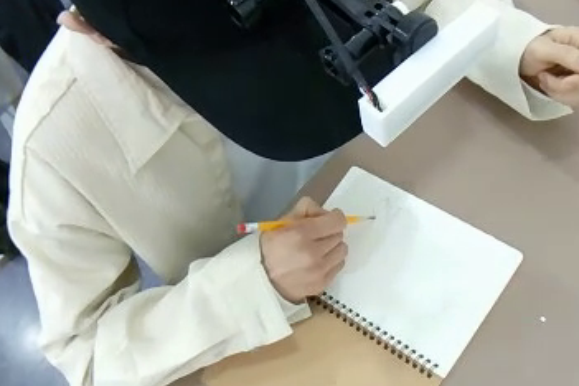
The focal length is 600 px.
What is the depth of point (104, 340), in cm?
55.7
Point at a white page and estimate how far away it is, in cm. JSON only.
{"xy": [426, 276], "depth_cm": 57.0}
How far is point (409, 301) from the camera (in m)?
0.565
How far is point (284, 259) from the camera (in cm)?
52.4
